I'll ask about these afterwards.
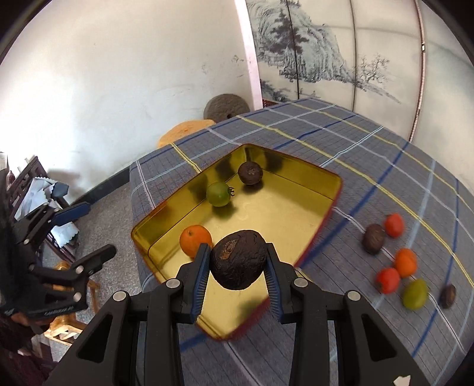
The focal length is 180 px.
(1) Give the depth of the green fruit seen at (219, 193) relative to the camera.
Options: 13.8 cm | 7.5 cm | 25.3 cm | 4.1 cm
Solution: 25.3 cm
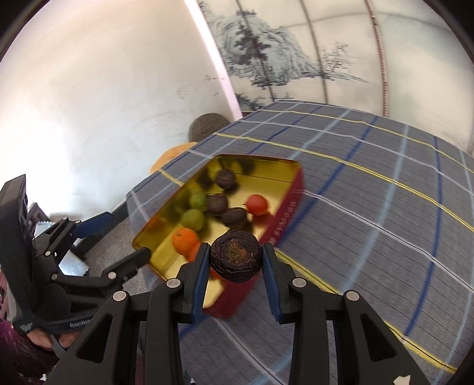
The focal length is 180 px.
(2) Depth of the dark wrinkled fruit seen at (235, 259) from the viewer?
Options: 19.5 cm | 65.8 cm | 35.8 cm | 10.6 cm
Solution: 10.6 cm
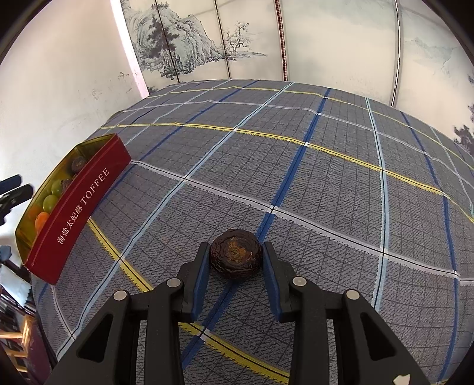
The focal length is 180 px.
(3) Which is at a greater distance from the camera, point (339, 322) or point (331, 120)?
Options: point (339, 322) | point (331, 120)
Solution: point (331, 120)
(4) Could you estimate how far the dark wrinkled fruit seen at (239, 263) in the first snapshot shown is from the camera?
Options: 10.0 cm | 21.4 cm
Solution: 10.0 cm
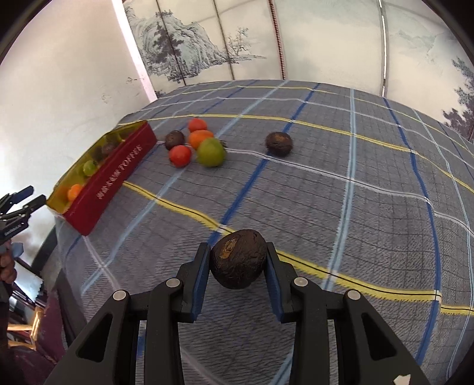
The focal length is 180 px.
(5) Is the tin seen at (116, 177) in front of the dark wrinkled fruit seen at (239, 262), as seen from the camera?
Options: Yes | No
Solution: No
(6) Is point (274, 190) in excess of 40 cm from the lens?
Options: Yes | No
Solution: No
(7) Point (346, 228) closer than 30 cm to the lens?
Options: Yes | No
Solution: Yes
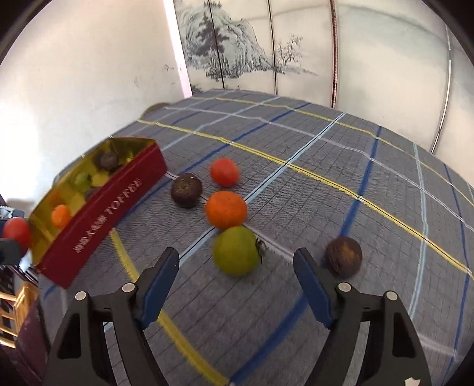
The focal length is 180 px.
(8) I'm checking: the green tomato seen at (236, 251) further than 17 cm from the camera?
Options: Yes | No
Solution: No
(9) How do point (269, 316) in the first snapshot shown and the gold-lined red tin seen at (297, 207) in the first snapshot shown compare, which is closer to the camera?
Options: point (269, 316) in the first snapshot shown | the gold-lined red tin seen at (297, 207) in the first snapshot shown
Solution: point (269, 316) in the first snapshot shown
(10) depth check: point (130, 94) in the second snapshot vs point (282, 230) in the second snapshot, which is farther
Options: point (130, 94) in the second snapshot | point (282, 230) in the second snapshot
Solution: point (130, 94) in the second snapshot
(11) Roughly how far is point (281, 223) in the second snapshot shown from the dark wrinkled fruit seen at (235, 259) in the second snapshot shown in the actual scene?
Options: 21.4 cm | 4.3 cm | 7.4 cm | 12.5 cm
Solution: 12.5 cm
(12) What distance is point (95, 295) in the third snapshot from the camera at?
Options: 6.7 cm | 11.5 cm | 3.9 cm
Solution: 11.5 cm
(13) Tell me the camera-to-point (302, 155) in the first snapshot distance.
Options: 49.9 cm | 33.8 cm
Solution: 33.8 cm
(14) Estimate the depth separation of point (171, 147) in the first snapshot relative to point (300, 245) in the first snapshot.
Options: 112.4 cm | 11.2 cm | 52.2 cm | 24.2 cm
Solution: 24.2 cm
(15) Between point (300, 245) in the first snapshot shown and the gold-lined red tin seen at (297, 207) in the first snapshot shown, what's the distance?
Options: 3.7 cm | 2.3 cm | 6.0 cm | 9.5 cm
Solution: 6.0 cm
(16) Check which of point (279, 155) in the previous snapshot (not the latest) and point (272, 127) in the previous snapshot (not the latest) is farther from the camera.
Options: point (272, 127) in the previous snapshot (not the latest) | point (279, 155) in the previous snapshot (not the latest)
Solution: point (272, 127) in the previous snapshot (not the latest)
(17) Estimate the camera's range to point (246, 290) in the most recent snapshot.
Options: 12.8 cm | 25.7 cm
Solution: 12.8 cm
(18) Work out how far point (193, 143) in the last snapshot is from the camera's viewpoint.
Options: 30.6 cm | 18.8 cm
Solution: 30.6 cm
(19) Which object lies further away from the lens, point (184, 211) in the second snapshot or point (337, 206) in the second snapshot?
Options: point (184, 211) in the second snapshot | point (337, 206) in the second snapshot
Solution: point (184, 211) in the second snapshot
